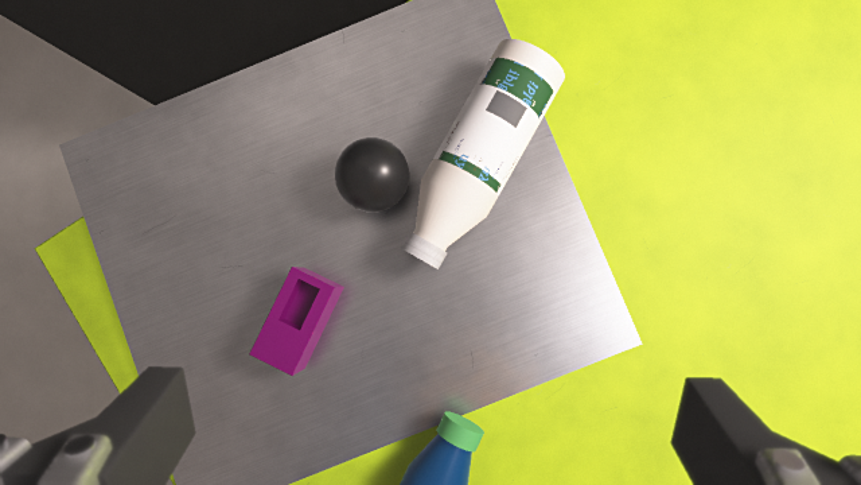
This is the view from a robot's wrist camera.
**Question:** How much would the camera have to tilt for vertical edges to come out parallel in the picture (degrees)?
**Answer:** 85

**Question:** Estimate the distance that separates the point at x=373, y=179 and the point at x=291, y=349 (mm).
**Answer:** 129

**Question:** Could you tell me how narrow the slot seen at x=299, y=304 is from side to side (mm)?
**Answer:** 17

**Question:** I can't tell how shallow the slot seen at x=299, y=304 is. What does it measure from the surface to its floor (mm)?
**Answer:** 13

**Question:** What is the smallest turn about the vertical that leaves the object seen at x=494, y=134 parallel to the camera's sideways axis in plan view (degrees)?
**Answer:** 60

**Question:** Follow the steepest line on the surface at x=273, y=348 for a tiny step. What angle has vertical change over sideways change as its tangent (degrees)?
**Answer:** 0

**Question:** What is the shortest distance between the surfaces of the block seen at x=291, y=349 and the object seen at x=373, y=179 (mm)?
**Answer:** 56

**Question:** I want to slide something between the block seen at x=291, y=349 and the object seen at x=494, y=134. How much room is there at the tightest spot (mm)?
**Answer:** 52

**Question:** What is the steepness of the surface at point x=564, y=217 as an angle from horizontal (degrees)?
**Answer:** 0

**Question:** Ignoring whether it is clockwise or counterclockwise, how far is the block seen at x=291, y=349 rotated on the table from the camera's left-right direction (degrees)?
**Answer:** 65

